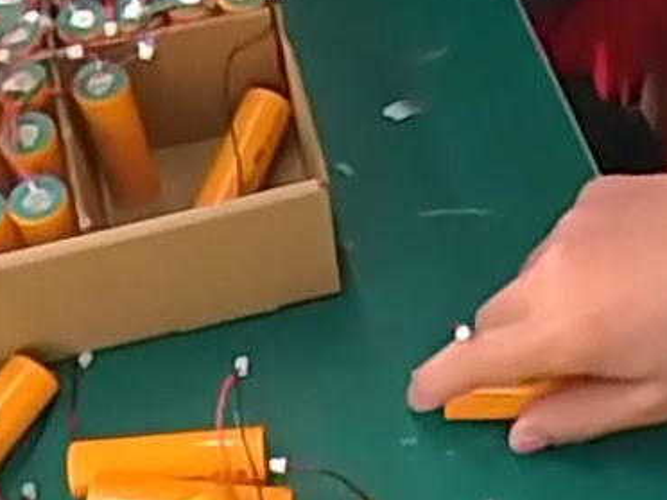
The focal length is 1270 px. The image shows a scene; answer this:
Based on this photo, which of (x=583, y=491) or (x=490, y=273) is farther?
(x=490, y=273)

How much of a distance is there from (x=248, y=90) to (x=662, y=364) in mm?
212

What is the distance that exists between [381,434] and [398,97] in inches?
6.58

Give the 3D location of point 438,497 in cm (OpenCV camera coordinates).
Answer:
(3.9, 9.1, 47.0)

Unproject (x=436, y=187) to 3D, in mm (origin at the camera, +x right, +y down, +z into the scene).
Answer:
(44, -27, 544)

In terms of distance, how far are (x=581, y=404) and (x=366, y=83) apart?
198 mm

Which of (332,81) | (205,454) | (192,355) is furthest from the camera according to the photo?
(332,81)

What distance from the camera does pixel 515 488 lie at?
0.468 metres

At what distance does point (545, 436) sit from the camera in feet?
1.506

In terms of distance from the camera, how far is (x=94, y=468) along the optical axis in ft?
1.509

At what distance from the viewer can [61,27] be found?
50.8 cm

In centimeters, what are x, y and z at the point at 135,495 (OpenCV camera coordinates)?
(-7.0, 8.6, 44.9)

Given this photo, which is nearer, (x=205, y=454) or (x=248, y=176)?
(x=205, y=454)

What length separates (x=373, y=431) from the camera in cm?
48.3

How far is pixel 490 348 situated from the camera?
1.443 ft

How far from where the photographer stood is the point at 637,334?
421 mm

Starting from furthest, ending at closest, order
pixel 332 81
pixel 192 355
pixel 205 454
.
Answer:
pixel 332 81 > pixel 192 355 > pixel 205 454

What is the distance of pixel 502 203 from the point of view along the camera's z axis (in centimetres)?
53.7

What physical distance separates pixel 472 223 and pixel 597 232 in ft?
0.317

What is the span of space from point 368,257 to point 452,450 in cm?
9.2

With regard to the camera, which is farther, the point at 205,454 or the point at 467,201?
the point at 467,201

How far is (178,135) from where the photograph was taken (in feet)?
1.815

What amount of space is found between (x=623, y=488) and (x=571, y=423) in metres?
0.036
